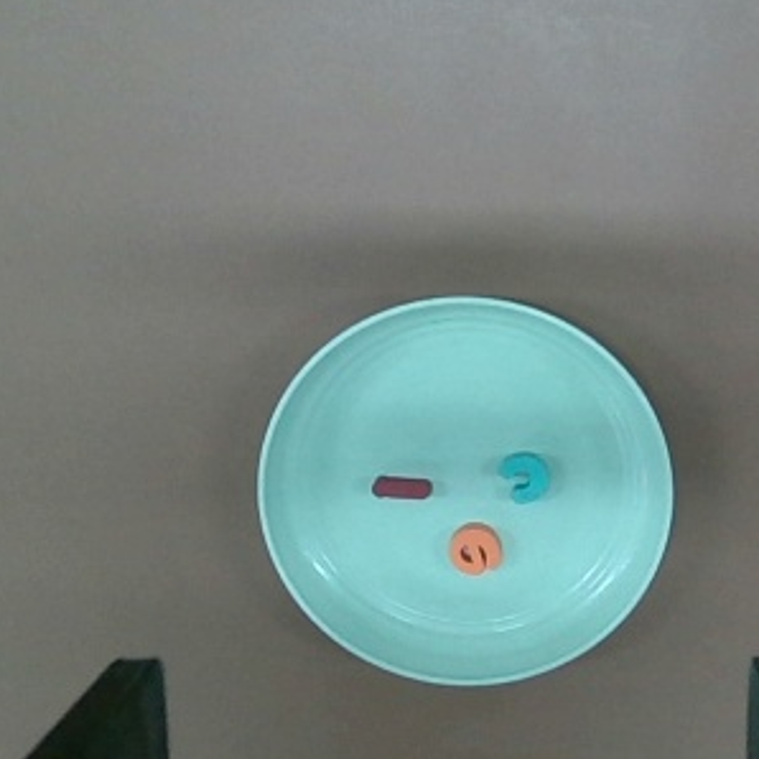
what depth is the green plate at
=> 48.1 cm.
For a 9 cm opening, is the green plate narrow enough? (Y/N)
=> N.
